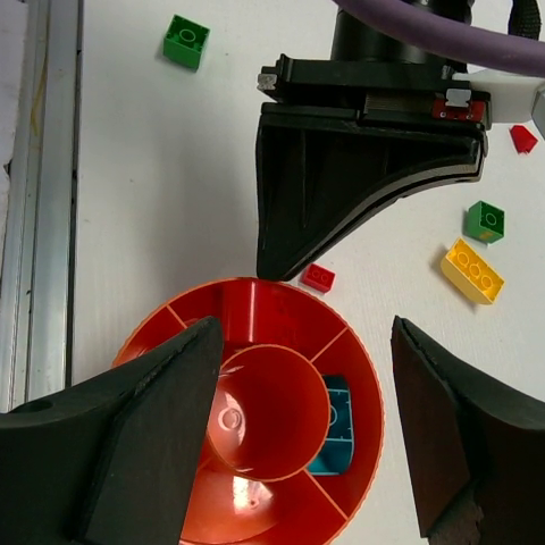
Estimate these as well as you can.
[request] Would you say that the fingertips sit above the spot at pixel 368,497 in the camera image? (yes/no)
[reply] Yes
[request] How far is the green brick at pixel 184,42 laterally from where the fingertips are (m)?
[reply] Left by 0.117 meters
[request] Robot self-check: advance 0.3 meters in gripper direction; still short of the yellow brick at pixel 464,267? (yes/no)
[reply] No
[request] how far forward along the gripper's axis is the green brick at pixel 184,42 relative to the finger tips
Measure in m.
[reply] 0.315 meters
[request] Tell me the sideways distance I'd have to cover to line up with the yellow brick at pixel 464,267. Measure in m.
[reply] Right by 0.138 meters
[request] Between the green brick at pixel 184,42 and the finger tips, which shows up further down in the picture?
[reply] The finger tips
